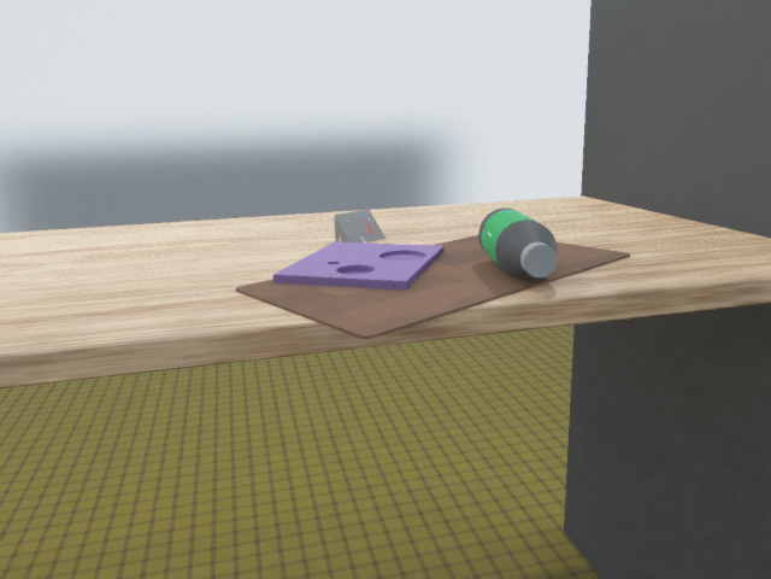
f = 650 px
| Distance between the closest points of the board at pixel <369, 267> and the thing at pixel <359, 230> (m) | 0.037 |
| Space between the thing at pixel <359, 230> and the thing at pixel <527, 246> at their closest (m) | 0.185 |
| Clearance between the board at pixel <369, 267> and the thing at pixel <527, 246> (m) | 0.048 |
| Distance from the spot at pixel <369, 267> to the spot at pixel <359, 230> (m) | 0.192 |
